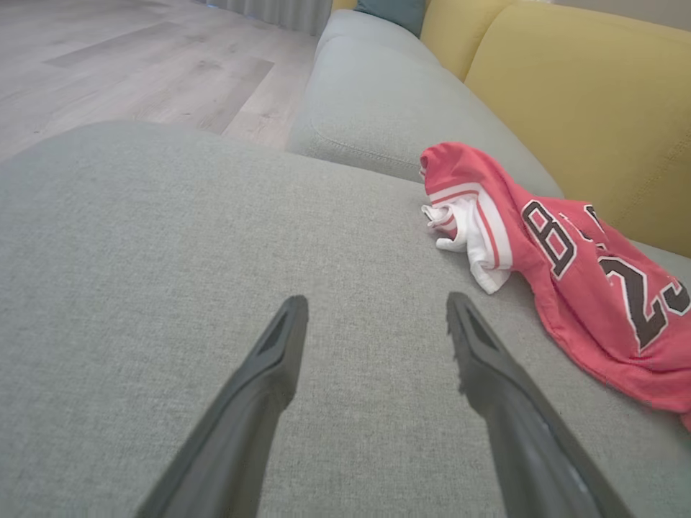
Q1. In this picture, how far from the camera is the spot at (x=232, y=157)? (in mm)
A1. 381 millimetres.

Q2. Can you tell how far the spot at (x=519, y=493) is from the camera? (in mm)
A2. Around 59 millimetres.

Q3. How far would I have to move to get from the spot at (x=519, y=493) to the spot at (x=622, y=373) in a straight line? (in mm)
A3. Looks like 241 millimetres.

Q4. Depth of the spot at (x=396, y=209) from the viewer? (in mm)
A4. Somewhere near 361 millimetres.

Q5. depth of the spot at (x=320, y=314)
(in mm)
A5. I'd estimate 232 millimetres.

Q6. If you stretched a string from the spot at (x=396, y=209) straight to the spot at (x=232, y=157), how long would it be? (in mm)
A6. It comes to 179 millimetres.

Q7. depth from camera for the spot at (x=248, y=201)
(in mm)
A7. That's 314 millimetres.

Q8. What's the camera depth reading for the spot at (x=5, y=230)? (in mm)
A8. It's roughly 240 millimetres from the lens.

